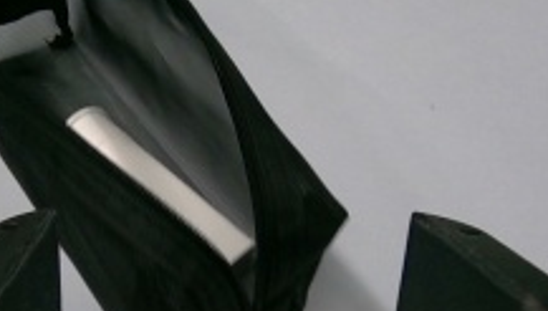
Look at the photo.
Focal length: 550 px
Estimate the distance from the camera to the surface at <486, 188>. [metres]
0.239
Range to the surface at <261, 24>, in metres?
0.303
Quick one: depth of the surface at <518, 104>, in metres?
0.274
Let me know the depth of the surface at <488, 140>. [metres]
0.257
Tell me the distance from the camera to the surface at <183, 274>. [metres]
0.126
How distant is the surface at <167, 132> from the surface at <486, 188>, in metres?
0.133
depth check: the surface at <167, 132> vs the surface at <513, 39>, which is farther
surface at <513, 39>
